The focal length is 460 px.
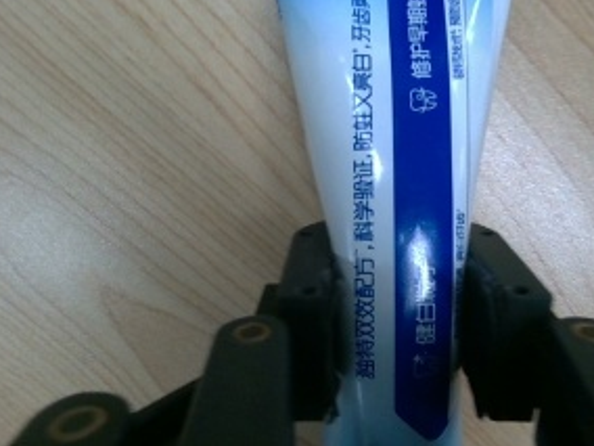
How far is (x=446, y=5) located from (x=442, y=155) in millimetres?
24

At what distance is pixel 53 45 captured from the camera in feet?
0.404

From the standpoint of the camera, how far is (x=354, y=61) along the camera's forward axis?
0.074m

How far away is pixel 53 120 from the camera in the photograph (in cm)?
12.5

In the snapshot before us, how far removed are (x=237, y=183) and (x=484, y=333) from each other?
0.073 m

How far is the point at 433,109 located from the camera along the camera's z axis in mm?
73

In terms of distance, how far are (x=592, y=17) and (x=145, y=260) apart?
13.1cm

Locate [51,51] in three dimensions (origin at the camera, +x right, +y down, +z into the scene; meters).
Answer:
(-0.061, -0.043, 0.123)

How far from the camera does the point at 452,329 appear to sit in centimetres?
7.7

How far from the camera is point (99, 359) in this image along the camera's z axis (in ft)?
0.429

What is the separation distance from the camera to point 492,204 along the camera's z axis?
0.114 m

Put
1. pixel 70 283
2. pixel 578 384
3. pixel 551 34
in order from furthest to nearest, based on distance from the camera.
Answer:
pixel 70 283 > pixel 551 34 > pixel 578 384

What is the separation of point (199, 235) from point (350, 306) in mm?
57

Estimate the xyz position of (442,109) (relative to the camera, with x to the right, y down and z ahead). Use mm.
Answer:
(24, -19, 73)

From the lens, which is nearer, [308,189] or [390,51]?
[390,51]

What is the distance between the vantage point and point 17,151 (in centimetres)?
12.7

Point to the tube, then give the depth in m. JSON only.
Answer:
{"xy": [402, 139], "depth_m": 0.074}

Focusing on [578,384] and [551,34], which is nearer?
[578,384]
